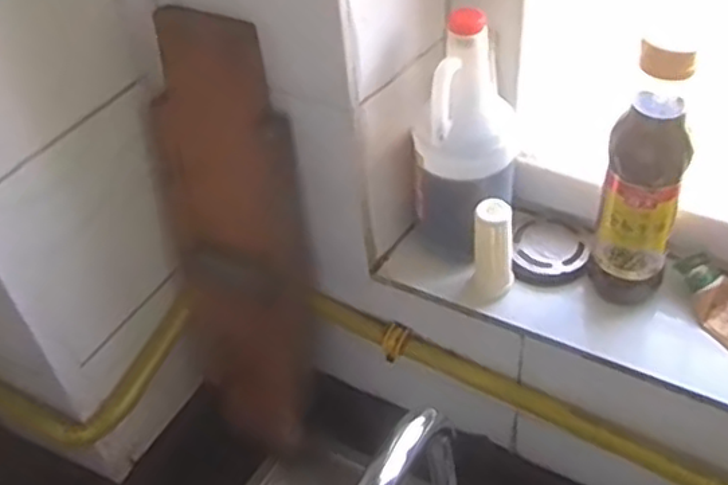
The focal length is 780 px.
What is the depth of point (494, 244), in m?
0.633
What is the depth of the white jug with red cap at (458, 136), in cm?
65.1
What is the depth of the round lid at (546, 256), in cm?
70.8
